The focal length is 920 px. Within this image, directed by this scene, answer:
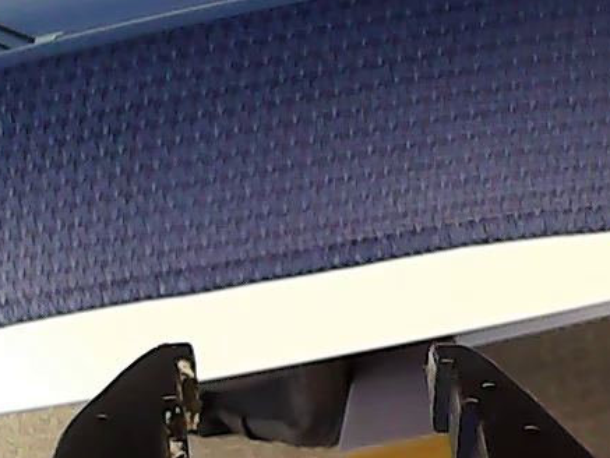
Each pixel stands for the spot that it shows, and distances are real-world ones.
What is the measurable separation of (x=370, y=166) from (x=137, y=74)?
0.098 meters

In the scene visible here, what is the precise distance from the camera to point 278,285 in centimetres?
36.9

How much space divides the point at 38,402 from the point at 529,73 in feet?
0.795

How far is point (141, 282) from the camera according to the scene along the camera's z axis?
371 mm

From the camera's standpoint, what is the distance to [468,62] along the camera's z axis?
35.0 centimetres

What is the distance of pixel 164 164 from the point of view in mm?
363

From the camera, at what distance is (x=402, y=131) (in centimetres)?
35.5

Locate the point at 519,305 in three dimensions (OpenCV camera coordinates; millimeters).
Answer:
(86, 31, 365)

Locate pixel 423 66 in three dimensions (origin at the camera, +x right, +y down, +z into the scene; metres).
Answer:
(0.046, -0.063, 0.351)

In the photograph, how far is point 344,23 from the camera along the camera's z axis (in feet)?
1.150

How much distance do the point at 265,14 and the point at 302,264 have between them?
0.099m

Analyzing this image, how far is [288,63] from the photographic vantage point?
354 millimetres

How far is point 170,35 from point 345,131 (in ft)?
0.255

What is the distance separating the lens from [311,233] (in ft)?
1.193

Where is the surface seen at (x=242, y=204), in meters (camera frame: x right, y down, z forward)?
(-0.025, -0.010, 0.363)

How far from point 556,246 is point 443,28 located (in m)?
0.097

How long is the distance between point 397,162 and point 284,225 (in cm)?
5.1

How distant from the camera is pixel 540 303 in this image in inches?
14.36
